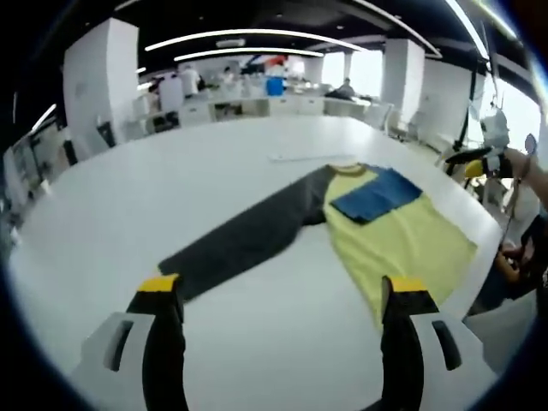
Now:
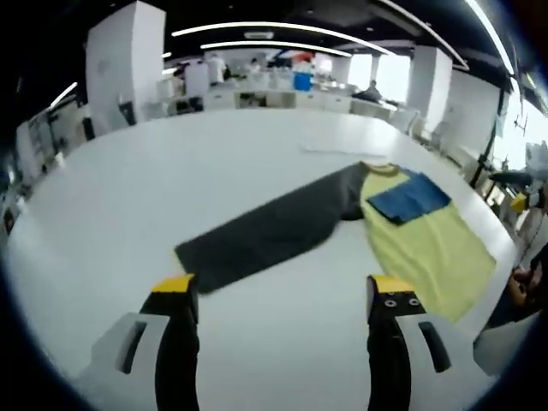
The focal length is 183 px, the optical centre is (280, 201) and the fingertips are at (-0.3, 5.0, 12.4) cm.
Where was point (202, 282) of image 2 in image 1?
[185, 291]
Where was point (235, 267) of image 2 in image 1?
[211, 277]
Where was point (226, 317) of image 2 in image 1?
[206, 321]
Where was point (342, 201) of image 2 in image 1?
[305, 207]
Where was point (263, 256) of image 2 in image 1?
[233, 265]
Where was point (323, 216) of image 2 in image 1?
[287, 222]
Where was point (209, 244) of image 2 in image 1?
[192, 258]
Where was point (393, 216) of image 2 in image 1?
[356, 216]
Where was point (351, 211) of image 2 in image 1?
[314, 216]
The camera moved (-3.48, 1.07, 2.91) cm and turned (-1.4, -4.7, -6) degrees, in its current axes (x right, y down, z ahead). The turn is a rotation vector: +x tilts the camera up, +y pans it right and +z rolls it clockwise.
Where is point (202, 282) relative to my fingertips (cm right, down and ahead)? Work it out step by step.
Same point in image 1: (185, 291)
Lens distortion: too large to triangulate
Depth by eye ~ 18.9 cm
Right of the camera ~ -9.4 cm
Down from the camera ~ 9.7 cm
From the fingertips = (right, down, depth) - fingertips = (-9.4, 9.7, 18.9) - (-0.3, 5.0, 12.4) = (-9.1, 4.7, 6.5) cm
Would closing now pinch that exact spot? no
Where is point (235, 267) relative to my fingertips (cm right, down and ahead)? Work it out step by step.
Same point in image 1: (211, 277)
Lens distortion: too large to triangulate
Depth by eye ~ 21.1 cm
Right of the camera ~ -5.6 cm
Down from the camera ~ 8.2 cm
From the fingertips = (right, down, depth) - fingertips = (-5.6, 8.2, 21.1) - (-0.3, 5.0, 12.4) = (-5.3, 3.2, 8.7) cm
Would closing now pinch that exact spot? no
